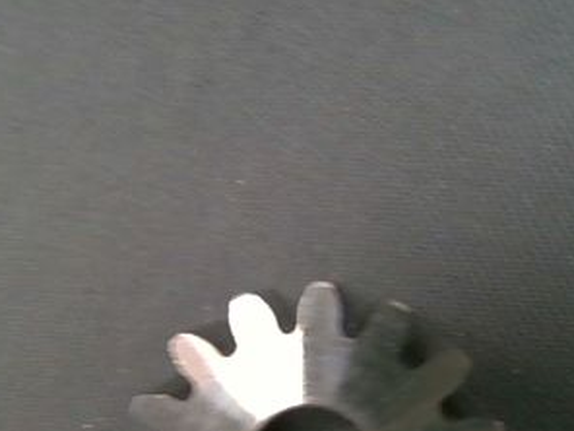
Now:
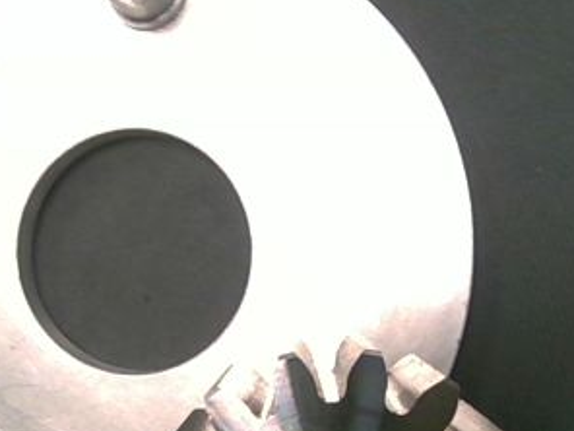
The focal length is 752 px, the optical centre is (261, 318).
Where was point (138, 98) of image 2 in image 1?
out of view
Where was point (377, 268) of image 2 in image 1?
out of view
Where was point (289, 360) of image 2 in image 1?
moved
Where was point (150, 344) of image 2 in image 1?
out of view
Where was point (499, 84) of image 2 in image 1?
out of view
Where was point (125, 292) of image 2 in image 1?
out of view
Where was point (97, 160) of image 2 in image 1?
out of view
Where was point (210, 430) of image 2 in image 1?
on the gripper
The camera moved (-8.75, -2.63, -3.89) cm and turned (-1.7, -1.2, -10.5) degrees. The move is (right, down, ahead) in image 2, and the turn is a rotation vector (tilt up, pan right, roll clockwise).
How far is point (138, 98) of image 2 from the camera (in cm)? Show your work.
Same point in image 1: out of view, so can't triangulate
Depth by eye: about 14.9 cm
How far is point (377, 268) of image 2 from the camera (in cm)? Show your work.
Same point in image 1: out of view, so can't triangulate
Depth by eye: about 14.4 cm
